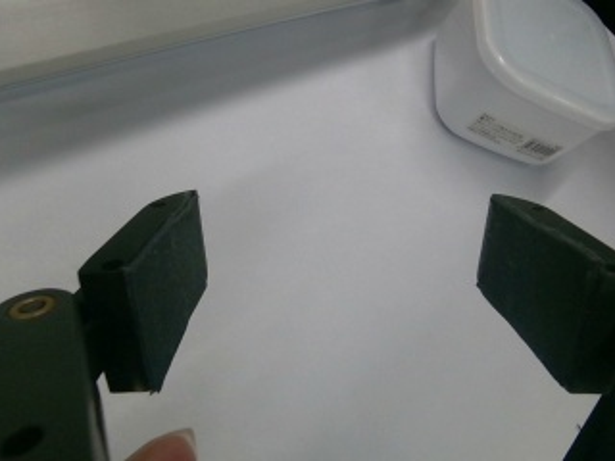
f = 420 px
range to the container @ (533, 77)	0.242 m
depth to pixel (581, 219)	0.311 m
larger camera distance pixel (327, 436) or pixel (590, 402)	pixel (590, 402)
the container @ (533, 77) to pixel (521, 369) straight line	0.171 m
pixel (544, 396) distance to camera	0.234 m
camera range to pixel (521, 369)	0.236 m
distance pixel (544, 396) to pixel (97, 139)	0.278 m
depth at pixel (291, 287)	0.209 m
